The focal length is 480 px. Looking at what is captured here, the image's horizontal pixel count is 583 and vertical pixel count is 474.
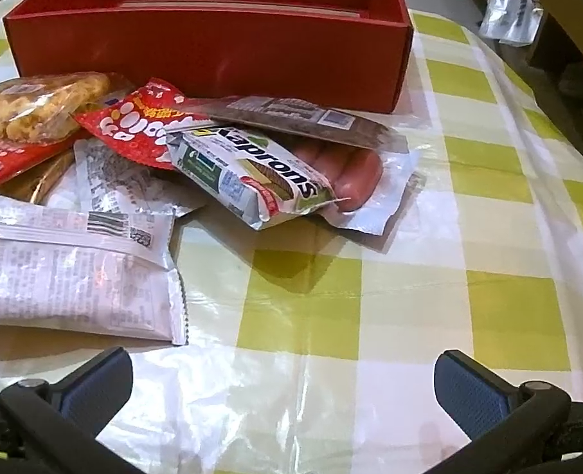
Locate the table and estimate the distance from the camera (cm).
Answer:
(472, 246), 24.7 cm

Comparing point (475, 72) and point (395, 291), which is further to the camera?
point (475, 72)

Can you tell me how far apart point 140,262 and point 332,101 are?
0.573ft

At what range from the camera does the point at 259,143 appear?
246 mm

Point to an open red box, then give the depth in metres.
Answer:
(209, 47), 0.291 metres

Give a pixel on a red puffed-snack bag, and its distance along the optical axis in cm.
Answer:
[141, 127], 26.0 cm

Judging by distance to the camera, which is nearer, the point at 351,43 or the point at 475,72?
the point at 351,43

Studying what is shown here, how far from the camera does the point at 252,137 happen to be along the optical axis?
249 millimetres

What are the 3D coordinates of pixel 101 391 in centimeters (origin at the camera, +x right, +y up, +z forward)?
(-4.5, -3.6, 10.2)

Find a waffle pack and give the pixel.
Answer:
[35,108]

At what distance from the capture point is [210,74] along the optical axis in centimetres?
30.6

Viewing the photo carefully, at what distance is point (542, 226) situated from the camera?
0.26m

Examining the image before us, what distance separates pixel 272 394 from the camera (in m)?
0.19

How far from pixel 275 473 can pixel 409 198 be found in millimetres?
167

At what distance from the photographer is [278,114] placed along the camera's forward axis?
0.25m

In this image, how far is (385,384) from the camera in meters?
0.20

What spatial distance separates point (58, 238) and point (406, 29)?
0.749ft

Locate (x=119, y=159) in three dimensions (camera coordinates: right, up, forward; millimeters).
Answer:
(-98, 44, 257)

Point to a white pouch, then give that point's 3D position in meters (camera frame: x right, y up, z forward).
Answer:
[42,272], at (-0.108, -0.015, 0.187)

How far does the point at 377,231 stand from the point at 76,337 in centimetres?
15.5

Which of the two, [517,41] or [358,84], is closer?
[358,84]

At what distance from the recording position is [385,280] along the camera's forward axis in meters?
0.23
